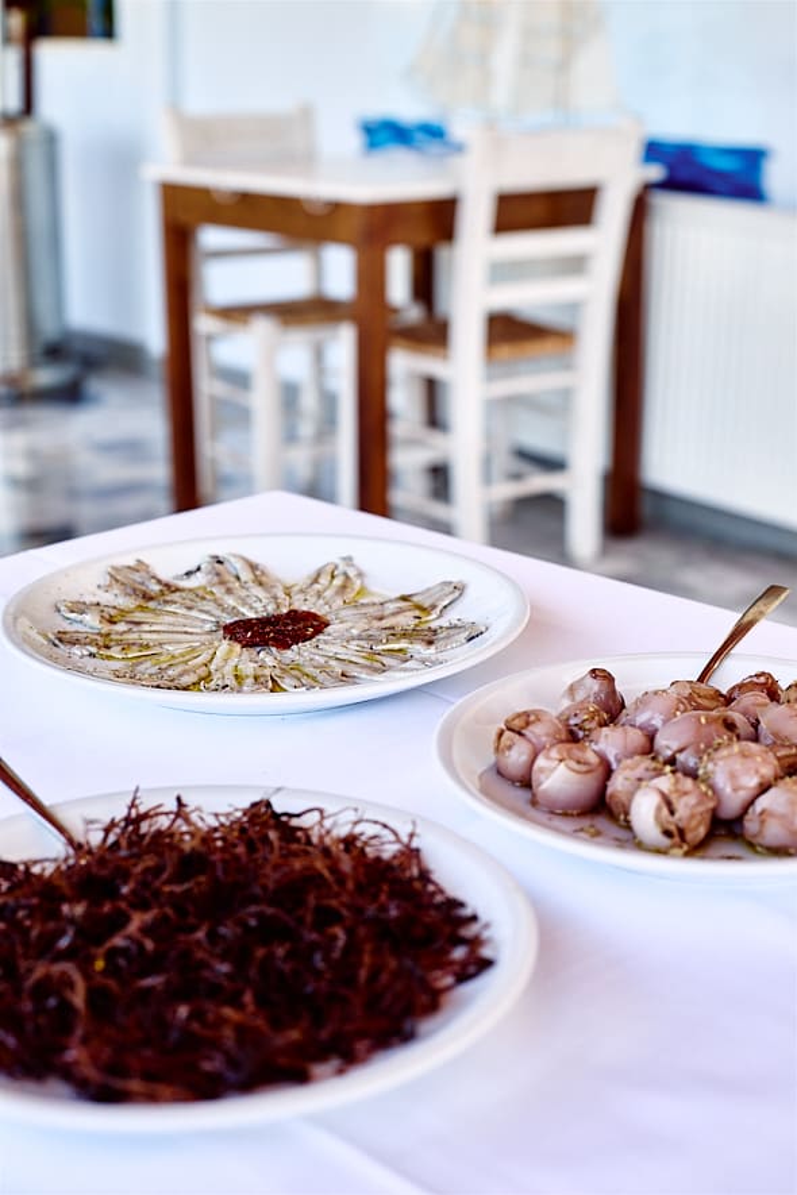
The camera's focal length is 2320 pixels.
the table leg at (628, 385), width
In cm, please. 5.7 centimetres
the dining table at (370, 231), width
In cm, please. 70.3 centimetres
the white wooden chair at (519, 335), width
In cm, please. 42.9 centimetres
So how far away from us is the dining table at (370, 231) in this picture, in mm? 4332 millimetres
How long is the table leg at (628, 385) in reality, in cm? 72.4 centimetres
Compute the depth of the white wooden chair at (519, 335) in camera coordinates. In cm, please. 464.2 centimetres
